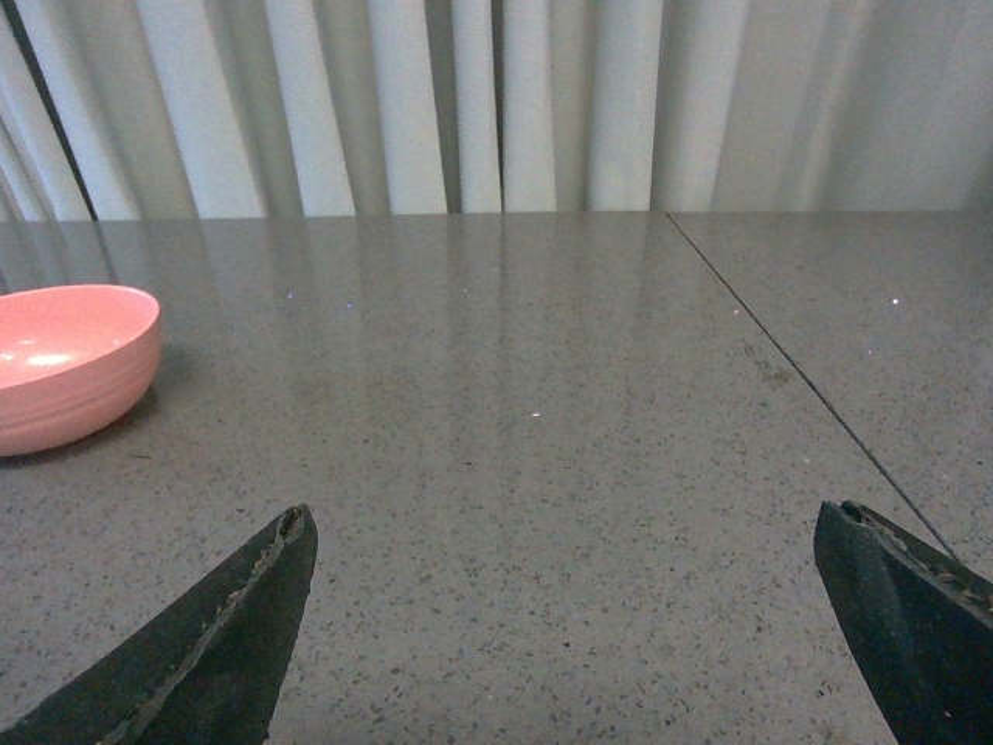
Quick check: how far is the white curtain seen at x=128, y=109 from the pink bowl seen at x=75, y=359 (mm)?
460
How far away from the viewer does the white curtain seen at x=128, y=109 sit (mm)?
697
